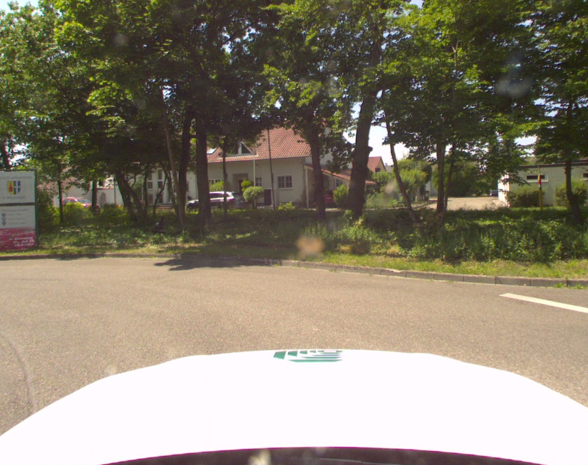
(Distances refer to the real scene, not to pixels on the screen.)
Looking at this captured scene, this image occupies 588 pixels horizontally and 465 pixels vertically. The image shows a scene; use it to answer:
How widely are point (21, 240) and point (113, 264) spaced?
5590mm

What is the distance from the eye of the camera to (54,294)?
7311 mm

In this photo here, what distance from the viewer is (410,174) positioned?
3873 cm

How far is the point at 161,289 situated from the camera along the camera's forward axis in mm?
7413

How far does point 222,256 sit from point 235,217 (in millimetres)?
7867

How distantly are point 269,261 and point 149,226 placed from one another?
1036cm

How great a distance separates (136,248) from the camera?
1307 centimetres

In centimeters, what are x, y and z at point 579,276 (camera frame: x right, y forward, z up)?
(453, 678, -67)

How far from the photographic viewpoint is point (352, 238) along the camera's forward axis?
10.5 m

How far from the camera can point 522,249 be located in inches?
319

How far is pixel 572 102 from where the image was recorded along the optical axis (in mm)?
10908

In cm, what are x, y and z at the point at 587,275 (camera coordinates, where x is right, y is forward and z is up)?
(464, 674, -66)

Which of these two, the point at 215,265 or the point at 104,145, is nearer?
the point at 215,265

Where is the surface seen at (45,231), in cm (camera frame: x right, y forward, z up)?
(-990, 1723, 8)

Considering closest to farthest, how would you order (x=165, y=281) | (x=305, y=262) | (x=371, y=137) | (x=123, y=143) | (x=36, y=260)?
(x=165, y=281)
(x=305, y=262)
(x=36, y=260)
(x=371, y=137)
(x=123, y=143)

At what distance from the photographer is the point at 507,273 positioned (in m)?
7.22

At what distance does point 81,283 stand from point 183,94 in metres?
6.49

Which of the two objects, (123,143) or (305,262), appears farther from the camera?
(123,143)

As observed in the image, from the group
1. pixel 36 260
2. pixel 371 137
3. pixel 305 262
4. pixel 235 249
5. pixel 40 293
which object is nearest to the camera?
pixel 40 293

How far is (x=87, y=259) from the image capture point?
12023mm

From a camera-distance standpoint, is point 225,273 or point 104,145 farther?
point 104,145

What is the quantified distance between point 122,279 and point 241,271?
7.61 ft

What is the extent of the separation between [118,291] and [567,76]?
11.9 meters
